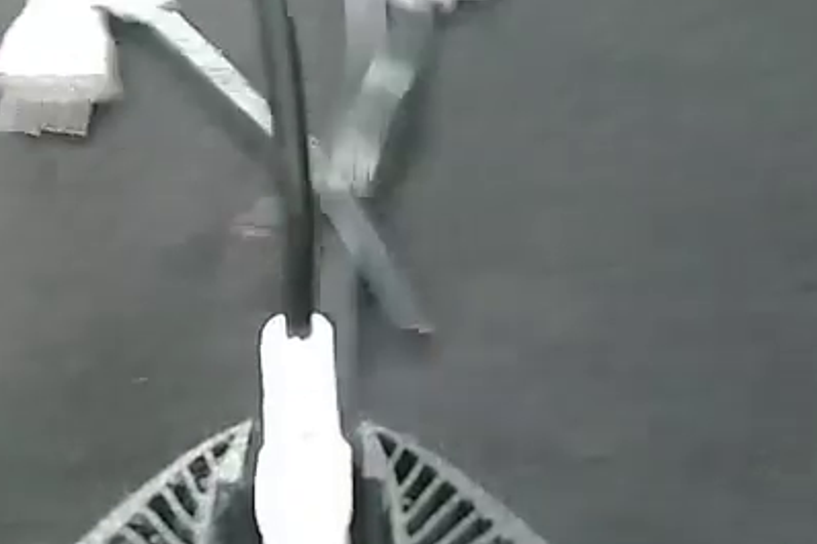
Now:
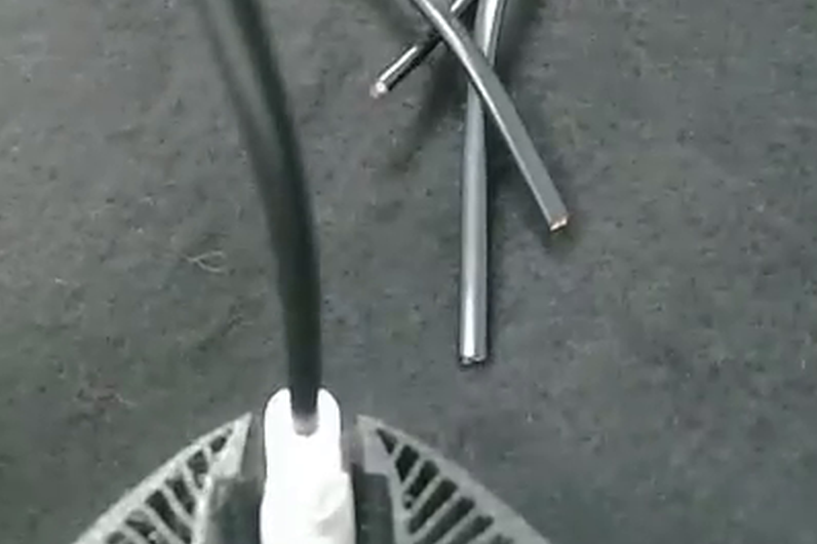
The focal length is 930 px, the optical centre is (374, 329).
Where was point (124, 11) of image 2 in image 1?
[43, 175]
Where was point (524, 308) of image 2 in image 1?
[392, 415]
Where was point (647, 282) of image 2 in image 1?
[501, 388]
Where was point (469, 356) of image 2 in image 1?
hidden
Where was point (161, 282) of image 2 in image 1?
[59, 404]
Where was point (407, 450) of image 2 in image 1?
on the gripper
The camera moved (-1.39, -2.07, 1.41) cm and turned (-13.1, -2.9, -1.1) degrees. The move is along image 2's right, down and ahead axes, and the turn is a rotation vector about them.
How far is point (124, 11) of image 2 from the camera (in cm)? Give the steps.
Match in image 1: (43, 175)
Lens distortion: small
Corrected for the turn = (43, 175) rotated by (13.1, 2.9, 1.1) degrees = (80, -58)
Shift in y = -58 - 11 = -69 px
Pixels from centre = -58 - 329 = -387 px
Depth = (focal length * move down - pixels from centre * move ahead) / shift = (930 * (-2.07) - (-387) * 1.41) / (-69) = (-1925.1 - (-545.67)) / (-69) = -1379.43 / (-69) = 20.0 cm
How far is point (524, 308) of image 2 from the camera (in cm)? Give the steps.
Match in image 1: (392, 415)
Lens distortion: small
Corrected for the turn = (392, 415) rotated by (13.1, 2.9, 1.1) degrees = (440, 202)
Shift in y = 202 - 308 = -106 px
Pixels from centre = 202 - 329 = -127 px
Depth = (focal length * move down - pixels from centre * move ahead) / shift = (930 * (-2.07) - (-127) * 1.41) / (-106) = (-1925.1 - (-179.07)) / (-106) = -1746.03 / (-106) = 16.5 cm
